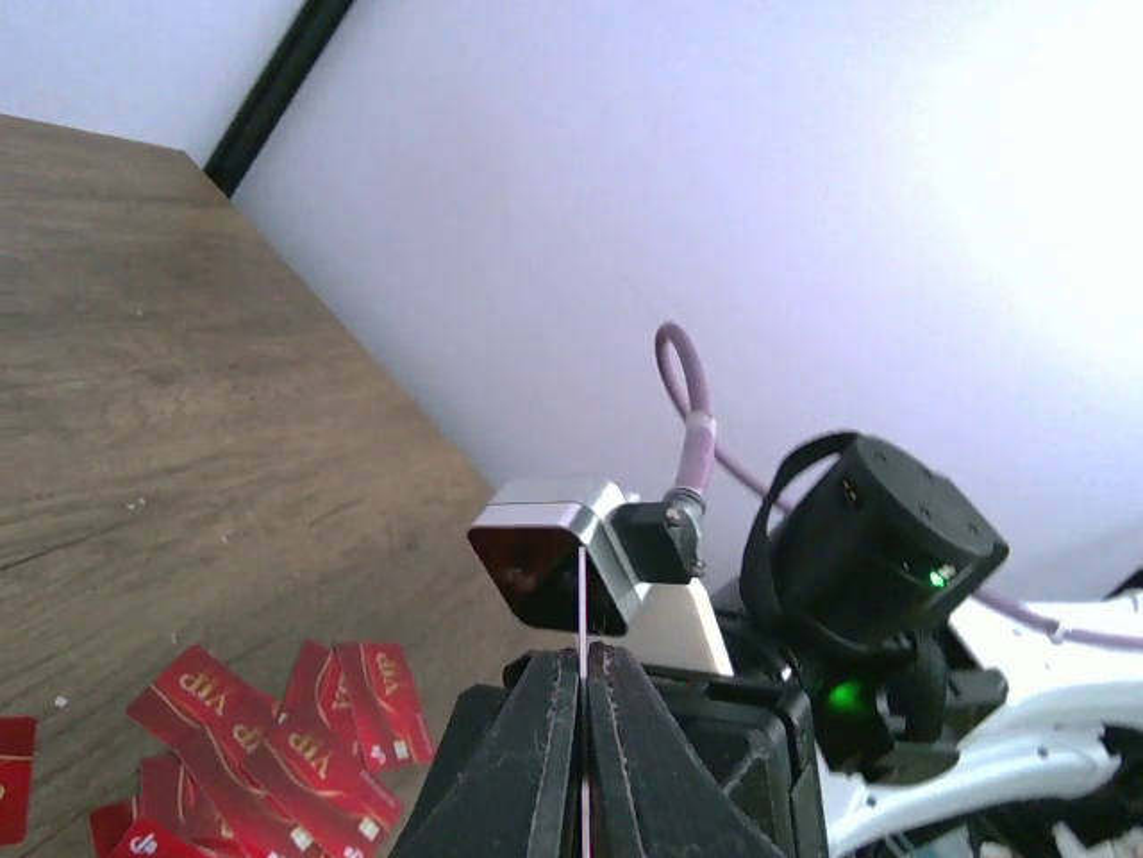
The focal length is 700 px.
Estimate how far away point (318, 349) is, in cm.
68.3
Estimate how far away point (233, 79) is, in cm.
75.1
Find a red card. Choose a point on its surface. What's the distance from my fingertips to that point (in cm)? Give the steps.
Where the fingertips would meet: pixel (583, 690), depth ≈ 9.5 cm
Red card: pixel (379, 678), depth ≈ 46.0 cm
Forward = object depth − fingertip depth = 46.0 − 9.5 = 36.5 cm
Right of the fingertips ≈ -13.2 cm
Down from the fingertips ≈ 12.6 cm
Straight-line distance = √(forward² + right² + down²) = √(36.5² + (-13.2)² + 12.6²) = 40.8 cm
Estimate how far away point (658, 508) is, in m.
0.181
